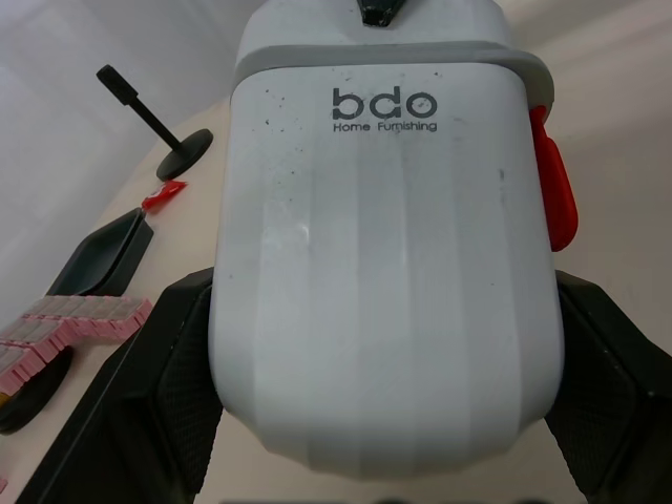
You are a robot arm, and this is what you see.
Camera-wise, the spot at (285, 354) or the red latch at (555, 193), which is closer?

spot at (285, 354)

